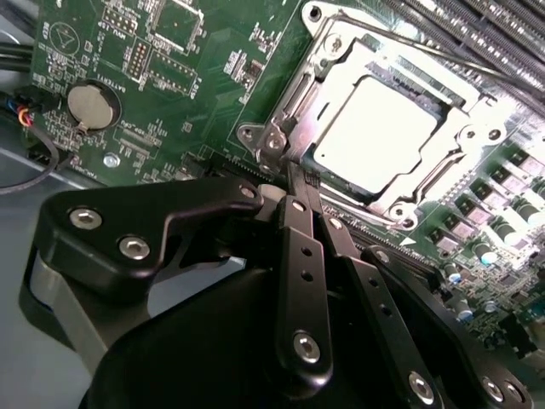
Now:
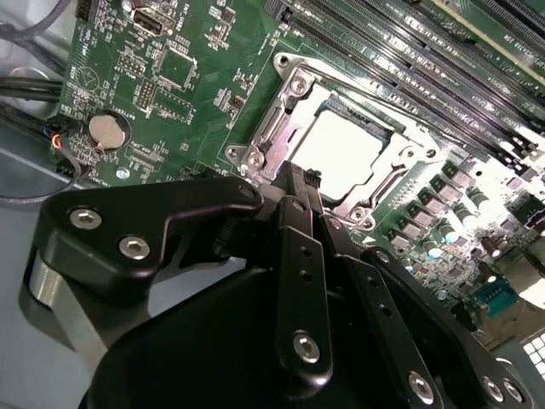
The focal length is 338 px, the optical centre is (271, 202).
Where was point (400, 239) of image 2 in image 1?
[448, 240]
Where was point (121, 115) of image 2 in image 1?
[108, 86]
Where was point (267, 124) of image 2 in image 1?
[292, 97]
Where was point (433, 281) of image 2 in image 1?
[481, 291]
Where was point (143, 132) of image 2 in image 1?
[136, 108]
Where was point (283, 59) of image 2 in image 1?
[315, 10]
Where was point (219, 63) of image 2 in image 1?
[231, 16]
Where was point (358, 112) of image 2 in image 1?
[407, 82]
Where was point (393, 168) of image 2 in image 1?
[447, 153]
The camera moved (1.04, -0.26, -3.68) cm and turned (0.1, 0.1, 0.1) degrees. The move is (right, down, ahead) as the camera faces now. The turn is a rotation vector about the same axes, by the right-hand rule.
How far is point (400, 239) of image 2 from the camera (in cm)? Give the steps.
In image 1: (448, 240)
Lens distortion: small
With the camera's turn undone = (448, 240) rotated by (-0.1, -0.1, -0.1) degrees = (447, 240)
Parallax in x = 447 - 400 = 47 px
Pixels from centre = 447 - 271 = 176 px
Depth = (focal length · move right - pixels from centre · move ahead) / parallax = (338 · 1.04 - 176 · (-3.68)) / 47 = (351.52 - (-647.68)) / 47 = 999.2 / 47 = 21.3 cm
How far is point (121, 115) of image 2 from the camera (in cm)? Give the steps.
In image 1: (108, 86)
Lens distortion: small
With the camera's turn undone = (108, 86) rotated by (-0.1, -0.1, -0.1) degrees = (107, 87)
Parallax in y = 87 - 115 = -28 px
Pixels from centre = 87 - 202 = -115 px
Depth = (focal length · move down - pixels from centre · move ahead) / parallax = (338 · (-0.26) - (-115) · (-3.68)) / (-28) = (-87.88 - 423.2) / (-28) = -511.08 / (-28) = 18.3 cm
